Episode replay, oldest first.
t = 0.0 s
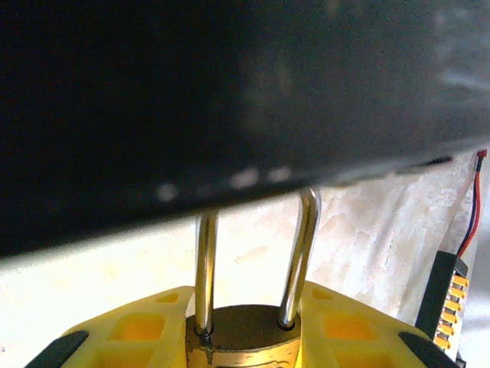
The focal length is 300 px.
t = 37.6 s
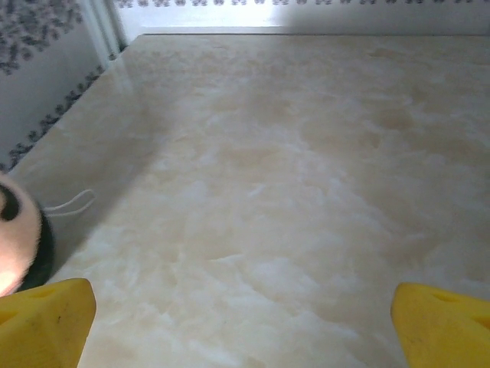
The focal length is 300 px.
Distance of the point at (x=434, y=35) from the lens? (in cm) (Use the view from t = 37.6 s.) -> 41.0 cm
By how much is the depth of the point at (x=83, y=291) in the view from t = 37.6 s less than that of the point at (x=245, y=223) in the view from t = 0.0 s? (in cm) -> 4.9 cm
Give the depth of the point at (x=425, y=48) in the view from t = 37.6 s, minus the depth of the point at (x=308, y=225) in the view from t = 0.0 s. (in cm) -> 31.5 cm
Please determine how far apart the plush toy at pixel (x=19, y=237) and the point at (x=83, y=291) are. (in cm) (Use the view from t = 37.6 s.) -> 9.0 cm
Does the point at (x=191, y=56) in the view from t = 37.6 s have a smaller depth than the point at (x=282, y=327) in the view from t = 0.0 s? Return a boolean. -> false
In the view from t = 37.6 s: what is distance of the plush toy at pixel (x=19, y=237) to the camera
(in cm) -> 15.1 cm
